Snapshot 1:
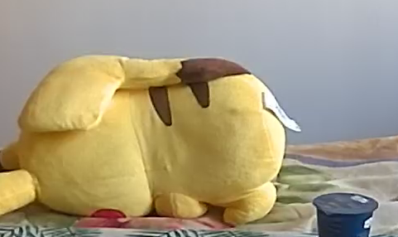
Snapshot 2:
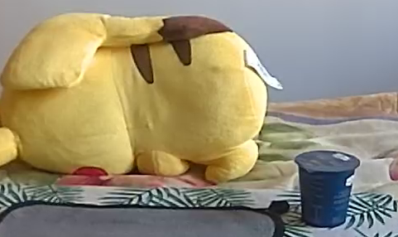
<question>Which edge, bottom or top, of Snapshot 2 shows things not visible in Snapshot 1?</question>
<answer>Bottom</answer>
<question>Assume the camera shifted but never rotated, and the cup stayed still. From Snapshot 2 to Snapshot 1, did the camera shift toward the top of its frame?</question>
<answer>Yes</answer>
